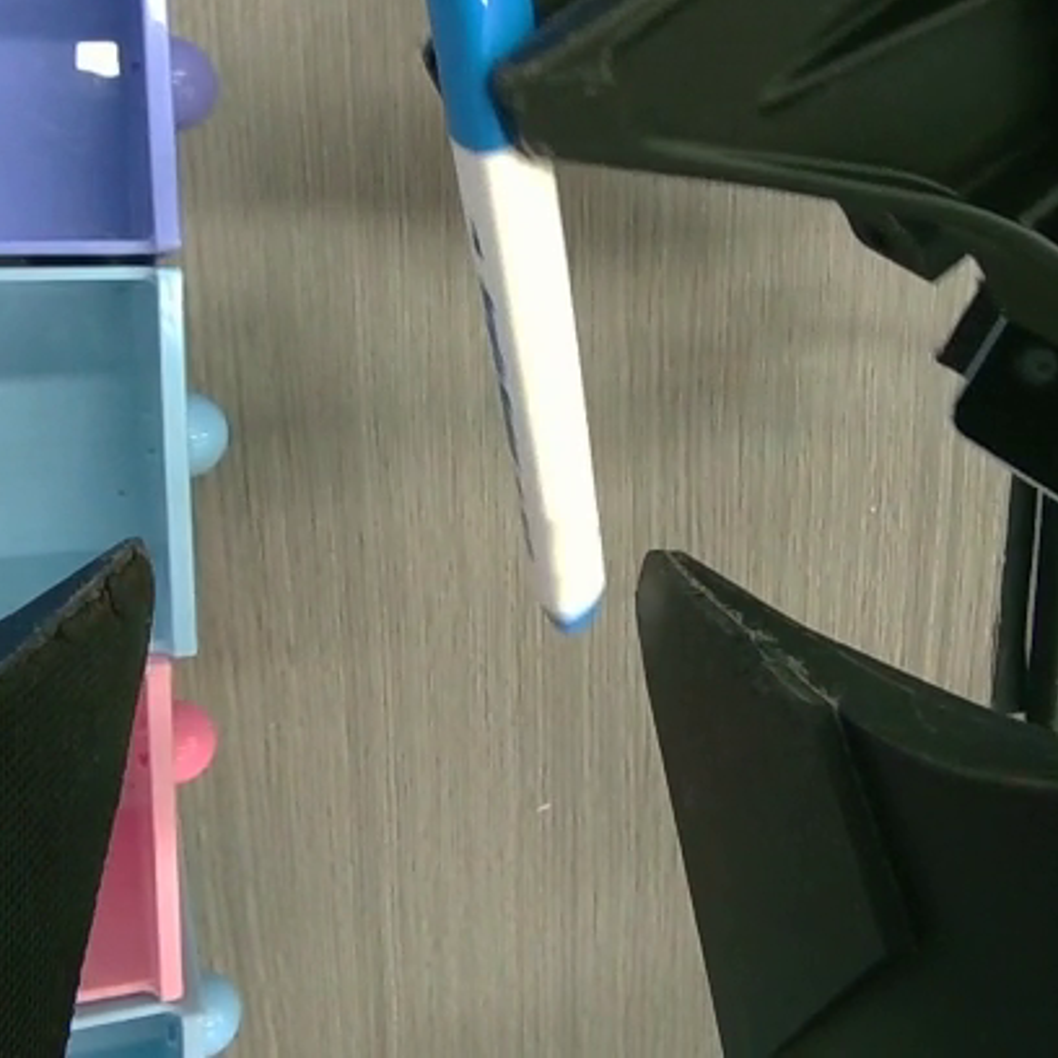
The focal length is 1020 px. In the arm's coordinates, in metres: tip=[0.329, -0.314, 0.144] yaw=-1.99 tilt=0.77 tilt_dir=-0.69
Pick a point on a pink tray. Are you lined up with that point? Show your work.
Pink tray: at (133, 955)
Going straight down, the gripper lands at: (286, 442)
Gap right in the image ≈ -0.043 m
Gap up in the image ≈ -0.097 m
Image right, in the arm's axes = (cos(yaw), sin(yaw)) = (cos(-1.99), sin(-1.99)) = (-0.407, -0.913)
Image up, in the arm's axes = (-sin(yaw), cos(yaw)) = (0.913, -0.407)
Move = gap right × image right + gap up × image up = -0.043 × (-0.407, -0.913) + (-0.097) × (0.913, -0.407) = (-0.071, 0.079) m
Target = tip + move = (0.329, -0.314) + (-0.071, 0.079) = (0.258, -0.235) m
Distance to move = √((-0.071)² + 0.079²) = 0.106 m
Lined up (within 0.02 m)? 0.106 ≥ 0.02, so no
